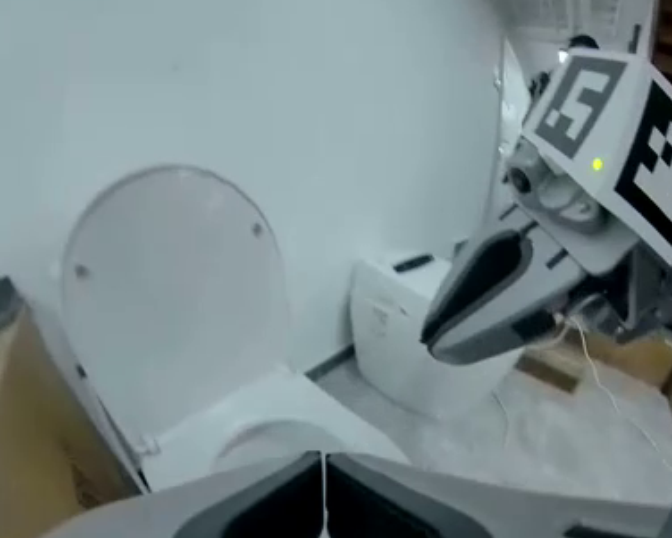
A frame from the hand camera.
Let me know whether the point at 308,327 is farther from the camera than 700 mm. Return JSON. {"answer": true}
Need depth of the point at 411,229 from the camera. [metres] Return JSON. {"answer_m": 1.390}
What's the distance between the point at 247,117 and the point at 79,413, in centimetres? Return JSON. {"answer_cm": 76.8}
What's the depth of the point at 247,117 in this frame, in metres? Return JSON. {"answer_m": 0.658}
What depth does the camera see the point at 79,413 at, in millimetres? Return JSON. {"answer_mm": 329}
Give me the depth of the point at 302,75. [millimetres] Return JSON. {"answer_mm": 749}
